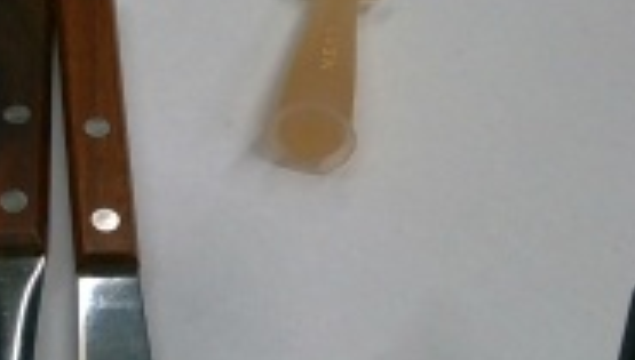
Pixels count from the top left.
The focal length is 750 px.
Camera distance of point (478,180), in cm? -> Point (478,180) sits 19.6 cm from the camera.
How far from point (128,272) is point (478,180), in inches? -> Point (128,272) lies at a distance from point (478,180) of about 3.7 in.
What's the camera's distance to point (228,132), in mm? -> The depth of point (228,132) is 190 mm.
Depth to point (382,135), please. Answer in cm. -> Measured from the camera, point (382,135) is 20.0 cm away.
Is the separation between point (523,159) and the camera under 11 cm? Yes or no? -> No
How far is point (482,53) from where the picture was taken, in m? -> The distance from the camera to point (482,53) is 0.233 m.
